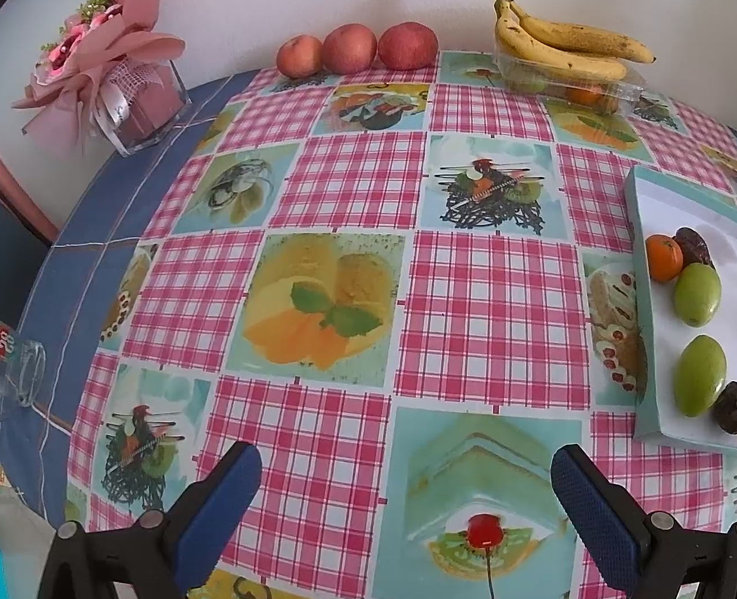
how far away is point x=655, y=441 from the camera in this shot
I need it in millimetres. 140 millimetres.
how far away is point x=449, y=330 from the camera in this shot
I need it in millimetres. 211 millimetres.
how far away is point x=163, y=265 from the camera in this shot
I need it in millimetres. 288 millimetres.
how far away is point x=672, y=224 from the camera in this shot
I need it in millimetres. 217 millimetres.
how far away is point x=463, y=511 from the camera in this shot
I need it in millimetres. 156 millimetres.
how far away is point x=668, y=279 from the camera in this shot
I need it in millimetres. 182 millimetres.
